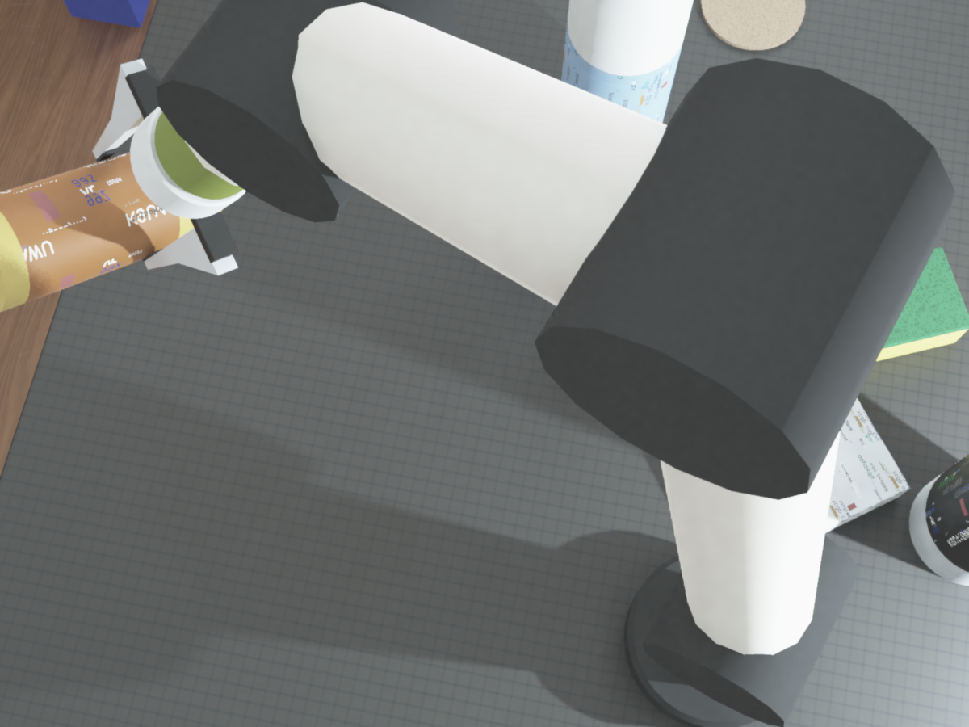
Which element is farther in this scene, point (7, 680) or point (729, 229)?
point (7, 680)

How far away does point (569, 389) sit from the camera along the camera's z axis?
0.44 m

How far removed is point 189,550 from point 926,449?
0.58 meters

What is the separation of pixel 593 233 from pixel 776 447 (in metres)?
0.09

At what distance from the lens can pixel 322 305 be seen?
3.469 ft

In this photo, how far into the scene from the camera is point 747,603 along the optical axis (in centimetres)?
65.3

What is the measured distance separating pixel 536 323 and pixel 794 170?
2.191 feet

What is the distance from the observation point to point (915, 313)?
3.321ft

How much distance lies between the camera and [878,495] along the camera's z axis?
971 millimetres

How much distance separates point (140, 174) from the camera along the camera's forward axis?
690mm

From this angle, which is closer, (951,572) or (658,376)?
(658,376)

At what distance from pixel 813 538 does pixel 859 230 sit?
24.5 centimetres

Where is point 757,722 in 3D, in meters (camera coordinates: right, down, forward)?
(0.201, 0.265, 0.949)

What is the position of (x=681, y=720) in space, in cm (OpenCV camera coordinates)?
(14.2, 25.9, 93.2)

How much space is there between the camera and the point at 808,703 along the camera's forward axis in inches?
37.55

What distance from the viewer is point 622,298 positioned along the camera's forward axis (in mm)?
382

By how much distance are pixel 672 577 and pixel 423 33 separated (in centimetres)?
53.9

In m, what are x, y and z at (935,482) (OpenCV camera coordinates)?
(0.337, 0.089, 0.961)

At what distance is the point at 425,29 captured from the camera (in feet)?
1.74

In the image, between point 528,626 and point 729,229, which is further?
point 528,626

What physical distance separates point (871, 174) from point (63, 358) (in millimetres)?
800
